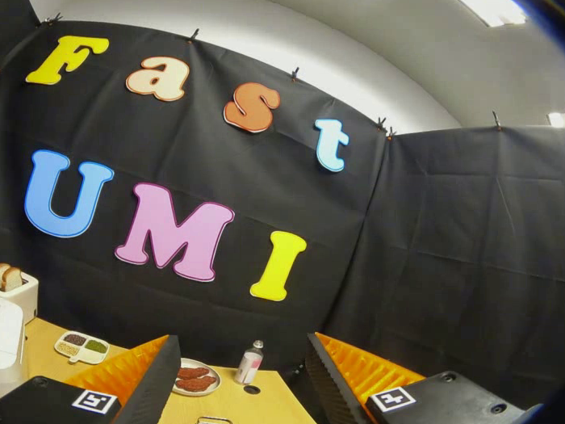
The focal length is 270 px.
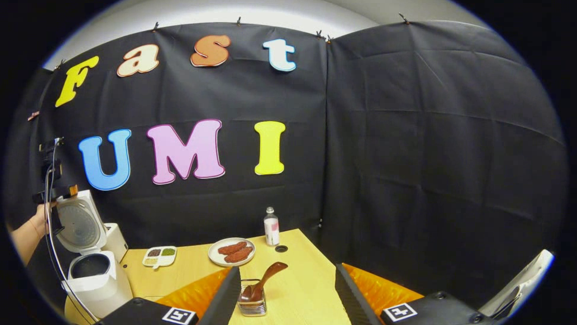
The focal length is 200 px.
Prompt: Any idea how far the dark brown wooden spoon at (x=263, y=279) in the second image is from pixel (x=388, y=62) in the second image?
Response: 118.5 cm

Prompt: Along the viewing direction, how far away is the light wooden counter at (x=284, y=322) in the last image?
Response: 32.7 cm

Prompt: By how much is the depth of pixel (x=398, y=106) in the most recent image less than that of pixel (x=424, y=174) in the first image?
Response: 33.2 cm

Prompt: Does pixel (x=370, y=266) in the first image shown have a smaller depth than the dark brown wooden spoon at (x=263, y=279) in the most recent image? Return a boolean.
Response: false

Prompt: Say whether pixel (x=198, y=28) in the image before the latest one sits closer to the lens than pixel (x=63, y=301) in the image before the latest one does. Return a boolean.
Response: false

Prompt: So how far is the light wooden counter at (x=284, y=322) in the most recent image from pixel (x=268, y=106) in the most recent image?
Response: 105.8 cm

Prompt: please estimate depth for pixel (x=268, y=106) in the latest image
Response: 100.8 cm

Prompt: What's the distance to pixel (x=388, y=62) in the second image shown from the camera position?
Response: 79.6 cm

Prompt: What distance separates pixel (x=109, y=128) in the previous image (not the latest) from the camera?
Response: 75.0 cm

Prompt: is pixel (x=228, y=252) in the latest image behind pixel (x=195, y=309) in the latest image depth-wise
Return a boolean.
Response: true

